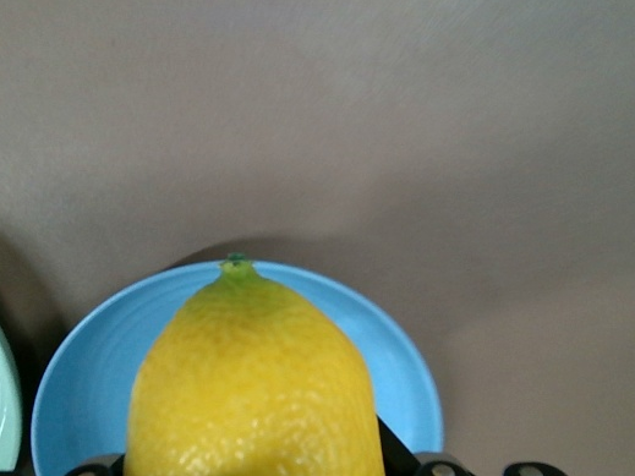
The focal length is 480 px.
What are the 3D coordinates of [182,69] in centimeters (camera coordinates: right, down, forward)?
(-6.0, -7.5, 20.9)

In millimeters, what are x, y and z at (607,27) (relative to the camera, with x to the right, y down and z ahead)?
(132, -96, 218)

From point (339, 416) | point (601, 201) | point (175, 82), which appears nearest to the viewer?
point (339, 416)

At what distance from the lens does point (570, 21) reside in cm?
21.6

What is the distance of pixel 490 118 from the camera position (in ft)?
0.735

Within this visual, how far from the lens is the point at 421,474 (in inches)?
4.20

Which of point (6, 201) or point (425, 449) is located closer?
point (6, 201)

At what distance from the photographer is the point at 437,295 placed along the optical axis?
0.245m

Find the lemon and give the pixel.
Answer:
(256, 414)

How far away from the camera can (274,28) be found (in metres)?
0.208

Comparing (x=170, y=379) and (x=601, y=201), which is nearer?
(x=170, y=379)

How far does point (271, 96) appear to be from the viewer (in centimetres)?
21.4

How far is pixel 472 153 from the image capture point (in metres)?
0.228

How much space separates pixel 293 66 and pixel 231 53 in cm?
2.8

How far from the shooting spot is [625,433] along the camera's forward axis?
0.899ft

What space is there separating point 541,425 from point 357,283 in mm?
139

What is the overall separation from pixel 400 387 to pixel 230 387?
0.154m

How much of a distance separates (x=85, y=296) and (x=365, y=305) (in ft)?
0.450
